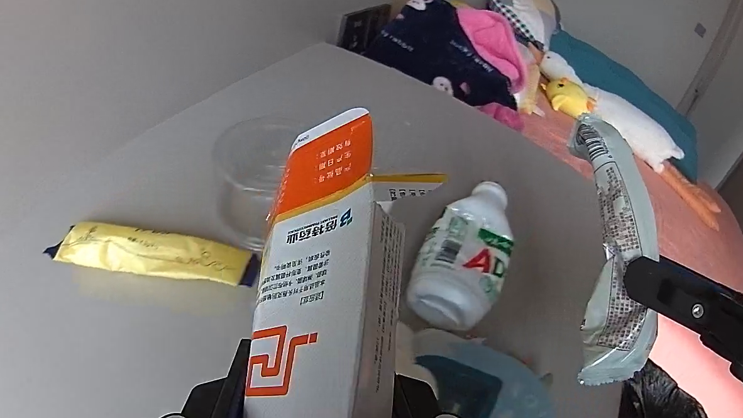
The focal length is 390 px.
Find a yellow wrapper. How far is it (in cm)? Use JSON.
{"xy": [103, 246], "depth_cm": 22.7}
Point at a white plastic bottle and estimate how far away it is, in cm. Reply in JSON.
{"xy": [459, 271], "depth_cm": 23.8}
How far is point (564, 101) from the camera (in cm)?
117.0
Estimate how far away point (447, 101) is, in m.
0.46
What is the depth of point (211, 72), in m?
0.37
